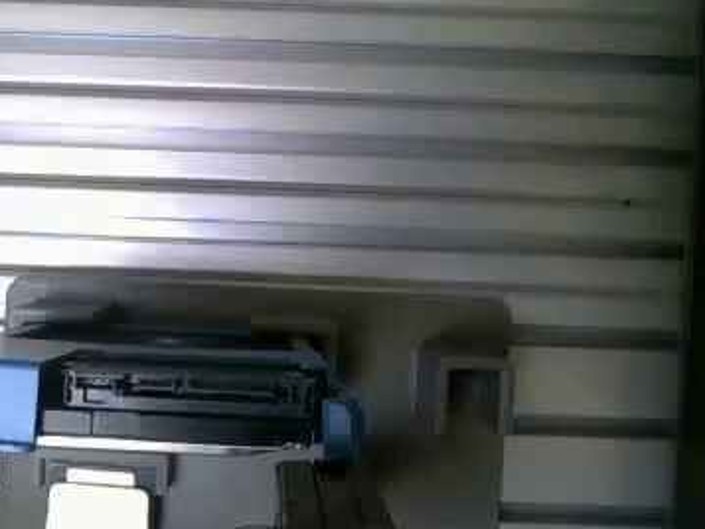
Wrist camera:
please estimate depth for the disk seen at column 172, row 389 Around 18.5 centimeters.
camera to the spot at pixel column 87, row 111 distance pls Maybe 33.0 centimeters.
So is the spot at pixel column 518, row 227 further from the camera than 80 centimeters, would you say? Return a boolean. false
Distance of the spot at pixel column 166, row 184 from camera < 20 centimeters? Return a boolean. false
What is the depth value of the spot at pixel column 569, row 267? It's roughly 35.5 centimeters from the lens.
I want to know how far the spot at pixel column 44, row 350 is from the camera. About 19.9 centimeters from the camera.
